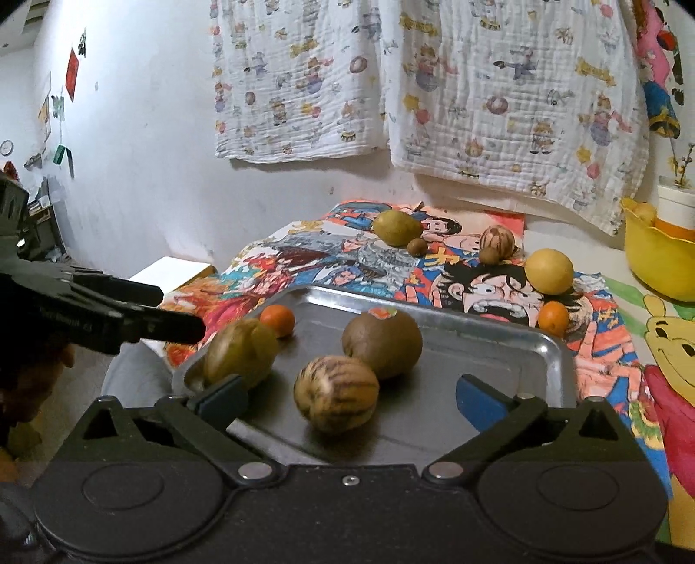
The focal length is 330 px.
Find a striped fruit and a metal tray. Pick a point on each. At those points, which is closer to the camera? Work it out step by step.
Striped fruit: at (336, 390), depth ~ 18.2 cm
Metal tray: at (416, 425), depth ~ 21.1 cm
Comparison: 18.2 < 21.1
Answer: striped fruit
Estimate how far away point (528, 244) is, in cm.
47.2
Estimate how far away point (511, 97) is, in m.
0.407
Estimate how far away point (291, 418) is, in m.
0.224
